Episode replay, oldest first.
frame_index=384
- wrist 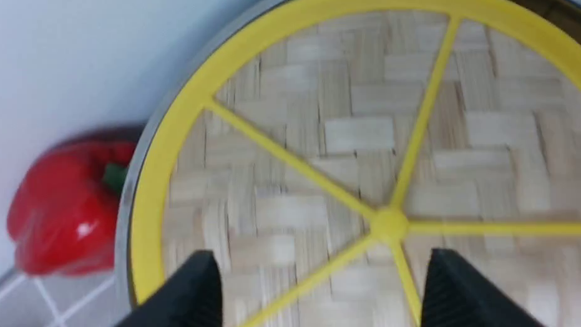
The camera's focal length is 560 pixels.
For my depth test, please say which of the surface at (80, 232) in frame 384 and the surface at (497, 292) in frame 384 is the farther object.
surface at (80, 232) in frame 384
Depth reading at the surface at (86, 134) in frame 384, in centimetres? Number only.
31.5
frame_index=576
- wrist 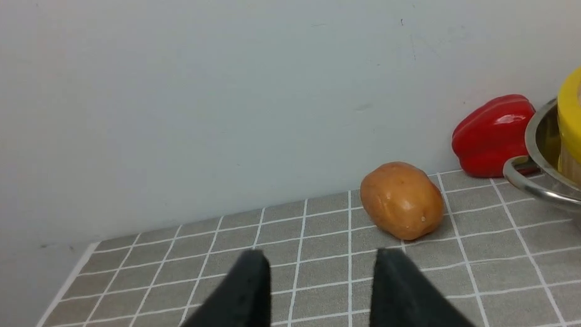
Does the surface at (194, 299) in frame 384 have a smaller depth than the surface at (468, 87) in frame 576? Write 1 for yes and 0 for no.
1
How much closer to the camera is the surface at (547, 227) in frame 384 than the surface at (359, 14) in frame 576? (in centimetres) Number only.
33.7
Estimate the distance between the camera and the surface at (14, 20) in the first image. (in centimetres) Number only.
22.5
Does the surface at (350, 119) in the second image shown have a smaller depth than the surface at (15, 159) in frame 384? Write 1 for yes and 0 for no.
0
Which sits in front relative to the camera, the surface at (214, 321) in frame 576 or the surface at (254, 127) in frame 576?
surface at (214, 321) in frame 576
